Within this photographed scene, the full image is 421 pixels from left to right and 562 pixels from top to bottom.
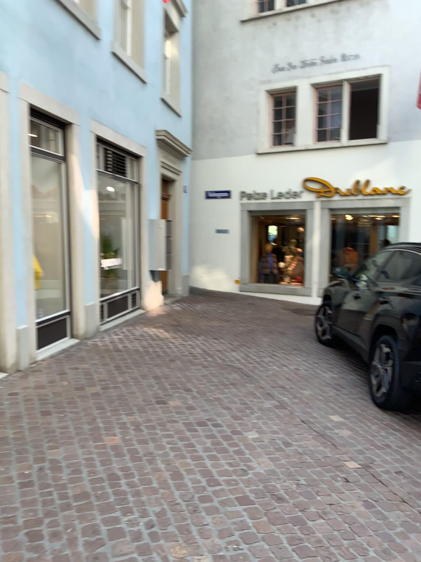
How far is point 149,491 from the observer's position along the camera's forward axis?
2.62 metres

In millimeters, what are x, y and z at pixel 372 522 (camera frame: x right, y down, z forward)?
(878, 1322, 2541)

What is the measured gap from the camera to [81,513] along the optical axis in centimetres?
237

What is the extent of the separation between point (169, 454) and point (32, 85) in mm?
3761

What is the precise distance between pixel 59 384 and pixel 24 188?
1889 mm

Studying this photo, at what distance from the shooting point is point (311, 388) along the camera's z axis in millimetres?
4742

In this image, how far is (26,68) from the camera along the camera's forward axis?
15.0 feet

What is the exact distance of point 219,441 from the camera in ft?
11.0

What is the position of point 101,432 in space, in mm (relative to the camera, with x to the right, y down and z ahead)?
(-780, 1079, 3295)

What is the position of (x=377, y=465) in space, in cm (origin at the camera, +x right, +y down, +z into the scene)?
(114, 128, 322)

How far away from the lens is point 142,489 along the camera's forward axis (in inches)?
104

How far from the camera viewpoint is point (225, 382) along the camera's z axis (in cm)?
472

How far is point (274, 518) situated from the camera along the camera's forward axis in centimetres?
248

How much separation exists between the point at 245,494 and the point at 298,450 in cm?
77

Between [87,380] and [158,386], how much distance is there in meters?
0.66

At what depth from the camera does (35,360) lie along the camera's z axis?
481 cm
